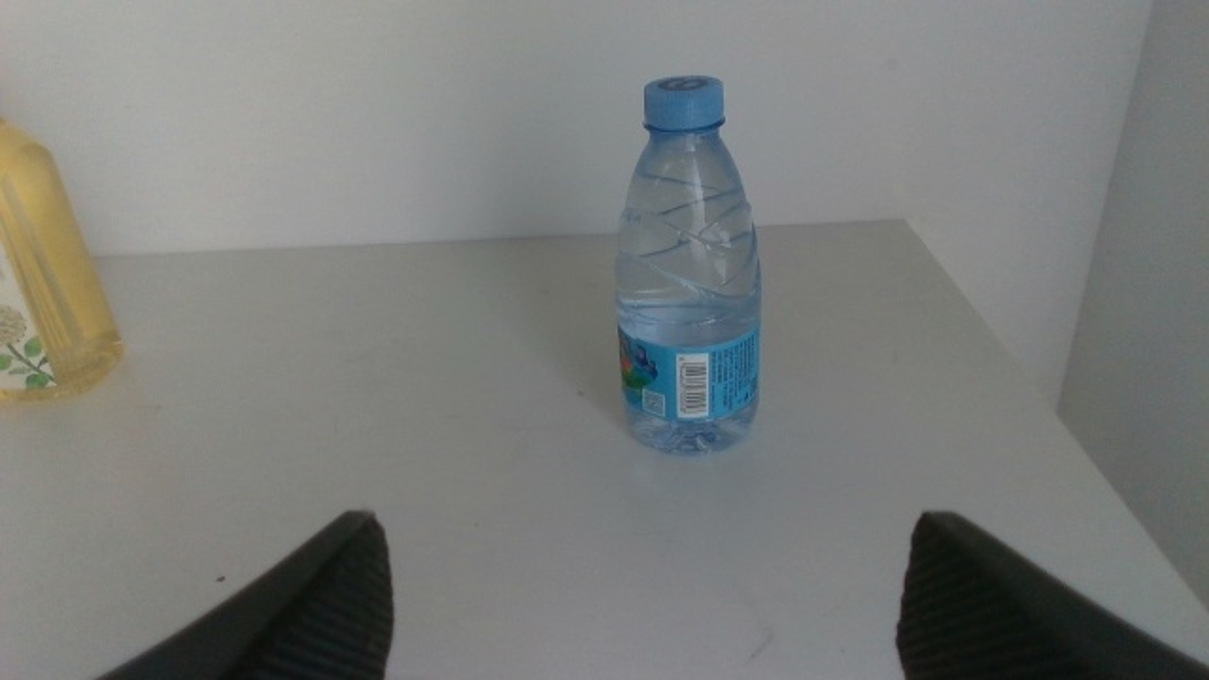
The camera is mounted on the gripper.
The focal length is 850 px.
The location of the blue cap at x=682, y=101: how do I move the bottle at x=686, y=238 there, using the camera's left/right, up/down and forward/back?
4 mm left / 49 mm up / 28 mm back.

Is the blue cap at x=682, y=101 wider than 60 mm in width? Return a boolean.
False

